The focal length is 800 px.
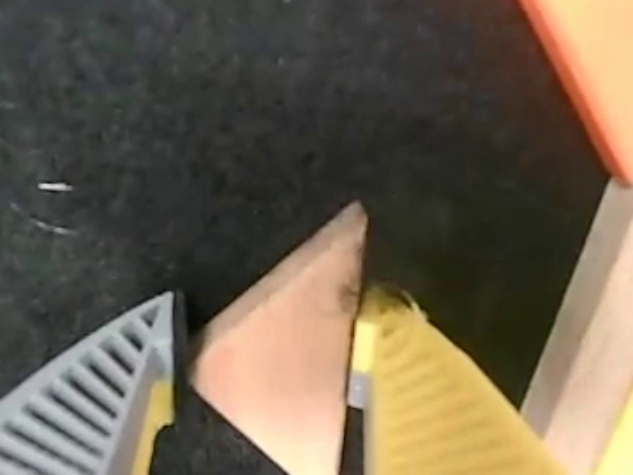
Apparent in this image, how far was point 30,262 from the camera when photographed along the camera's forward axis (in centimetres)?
11.2

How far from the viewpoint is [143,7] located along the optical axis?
0.330 ft

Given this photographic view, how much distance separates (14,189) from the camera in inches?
4.23

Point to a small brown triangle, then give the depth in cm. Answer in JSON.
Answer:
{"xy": [293, 368], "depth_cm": 11.7}

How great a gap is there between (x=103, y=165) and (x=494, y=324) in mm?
62

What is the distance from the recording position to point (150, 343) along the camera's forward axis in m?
0.107

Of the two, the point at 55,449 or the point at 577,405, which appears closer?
the point at 55,449

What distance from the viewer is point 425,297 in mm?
121

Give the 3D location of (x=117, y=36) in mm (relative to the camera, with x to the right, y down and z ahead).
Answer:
(-26, -26, 102)

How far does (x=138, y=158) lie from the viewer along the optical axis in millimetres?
108

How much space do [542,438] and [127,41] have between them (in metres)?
0.084

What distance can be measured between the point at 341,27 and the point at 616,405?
0.067m

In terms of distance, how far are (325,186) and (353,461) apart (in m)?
0.046

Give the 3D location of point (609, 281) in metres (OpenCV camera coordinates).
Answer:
(0.041, 0.006, 0.118)

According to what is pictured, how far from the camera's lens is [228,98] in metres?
0.106

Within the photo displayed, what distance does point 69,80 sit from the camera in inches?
4.05
